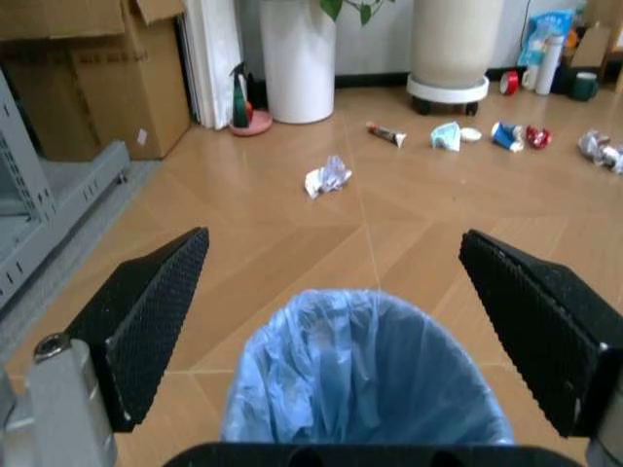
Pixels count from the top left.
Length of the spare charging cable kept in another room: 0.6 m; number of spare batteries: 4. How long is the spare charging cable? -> 0.6 m
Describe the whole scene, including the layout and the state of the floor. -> A gripper's two dark jaws frame a container lined with a translucent blue bag, above a wood-patterned floor. Crumpled paper, crushed cans and other litter are scattered across the floor. Cardboard boxes and a metal frame stand on the left, with large pale pots along the back.
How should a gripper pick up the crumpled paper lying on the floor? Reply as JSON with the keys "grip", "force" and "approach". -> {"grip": "pinch it across the middle", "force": "light", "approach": "from above, with the jaws open wider than the paper"}
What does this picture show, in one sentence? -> It shows a gripper's view of a room with litter on a wooden-looking floor and a blue-lined container in front.
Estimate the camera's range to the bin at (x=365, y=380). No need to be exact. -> 38 cm
